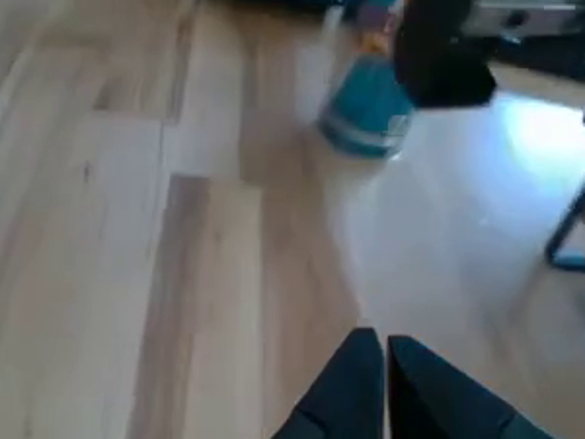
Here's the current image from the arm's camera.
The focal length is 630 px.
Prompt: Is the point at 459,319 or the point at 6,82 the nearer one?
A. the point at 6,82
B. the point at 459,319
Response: B

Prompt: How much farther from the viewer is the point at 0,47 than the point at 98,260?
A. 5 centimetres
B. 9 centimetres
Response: B

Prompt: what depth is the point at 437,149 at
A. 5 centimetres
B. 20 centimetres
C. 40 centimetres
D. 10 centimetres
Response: C

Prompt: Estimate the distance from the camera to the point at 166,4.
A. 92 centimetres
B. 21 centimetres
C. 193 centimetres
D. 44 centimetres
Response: D

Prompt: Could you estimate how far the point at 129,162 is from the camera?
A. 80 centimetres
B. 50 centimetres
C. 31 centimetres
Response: C

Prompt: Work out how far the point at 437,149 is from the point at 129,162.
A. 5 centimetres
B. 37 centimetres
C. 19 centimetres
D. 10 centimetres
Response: C

